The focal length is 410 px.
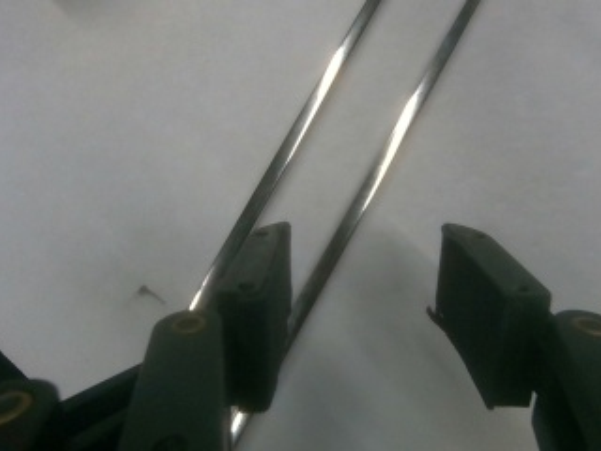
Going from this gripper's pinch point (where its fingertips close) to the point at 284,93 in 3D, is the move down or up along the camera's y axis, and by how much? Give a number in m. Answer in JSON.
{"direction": "up", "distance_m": 0.048}

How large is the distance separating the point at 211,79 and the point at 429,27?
0.233 feet

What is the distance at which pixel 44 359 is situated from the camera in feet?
0.441

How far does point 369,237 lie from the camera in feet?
0.420

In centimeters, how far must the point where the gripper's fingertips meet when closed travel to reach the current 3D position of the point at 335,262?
1.9

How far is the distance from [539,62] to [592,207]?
49mm

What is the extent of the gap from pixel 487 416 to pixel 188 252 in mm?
108

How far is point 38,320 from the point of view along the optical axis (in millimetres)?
135

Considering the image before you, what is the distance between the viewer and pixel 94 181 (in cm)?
13.3

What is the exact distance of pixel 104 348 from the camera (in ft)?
0.437

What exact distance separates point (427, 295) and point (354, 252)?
1.06 inches

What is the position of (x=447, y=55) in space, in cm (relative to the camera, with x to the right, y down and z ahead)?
(4.7, -5.4, 12.6)

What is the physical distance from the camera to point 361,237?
128 millimetres

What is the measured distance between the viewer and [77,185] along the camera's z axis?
0.134 m

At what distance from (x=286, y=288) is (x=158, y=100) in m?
0.078

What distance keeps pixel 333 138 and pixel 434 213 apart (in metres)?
0.040

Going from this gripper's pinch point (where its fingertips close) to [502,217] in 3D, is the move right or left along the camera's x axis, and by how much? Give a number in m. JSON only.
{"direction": "right", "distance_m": 0.047}

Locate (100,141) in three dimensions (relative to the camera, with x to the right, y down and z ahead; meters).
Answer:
(-0.063, -0.026, 0.133)

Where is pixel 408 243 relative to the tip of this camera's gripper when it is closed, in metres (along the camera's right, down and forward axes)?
(0.017, -0.001, 0.016)

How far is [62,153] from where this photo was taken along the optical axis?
13.4 centimetres

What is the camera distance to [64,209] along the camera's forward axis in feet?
0.440

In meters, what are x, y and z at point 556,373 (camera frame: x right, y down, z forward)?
(0.039, 0.022, 0.059)
